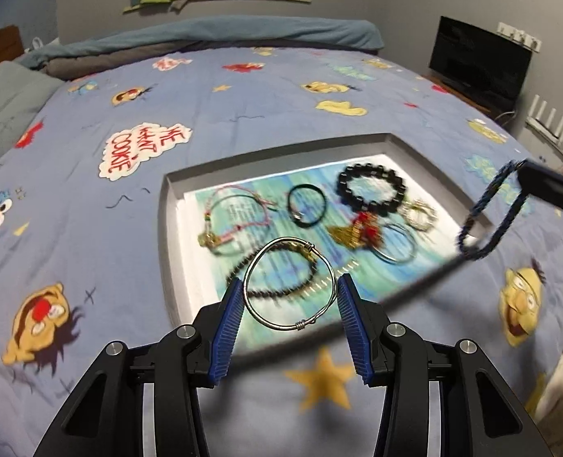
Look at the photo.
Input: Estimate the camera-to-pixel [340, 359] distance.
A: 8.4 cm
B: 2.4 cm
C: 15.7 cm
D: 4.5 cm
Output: C
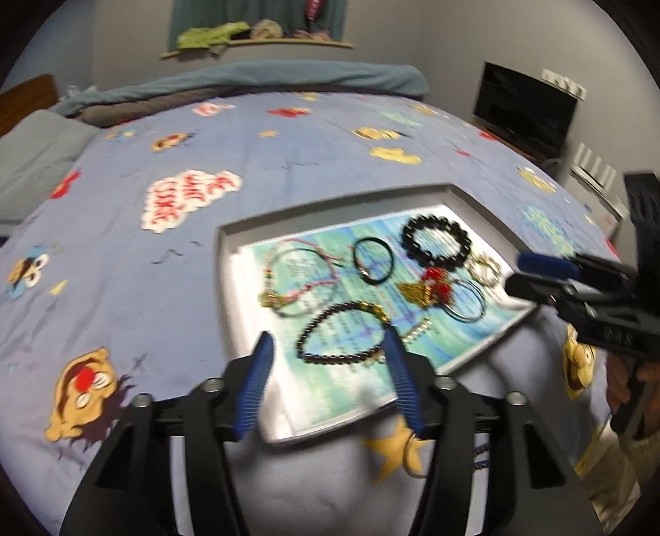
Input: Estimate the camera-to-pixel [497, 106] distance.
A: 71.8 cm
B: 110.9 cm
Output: B
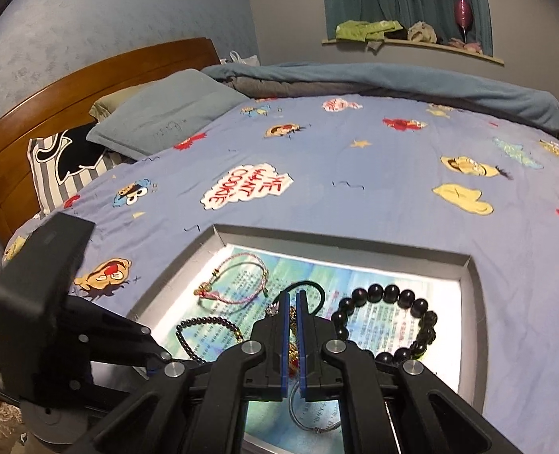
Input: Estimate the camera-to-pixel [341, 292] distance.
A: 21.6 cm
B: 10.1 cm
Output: A
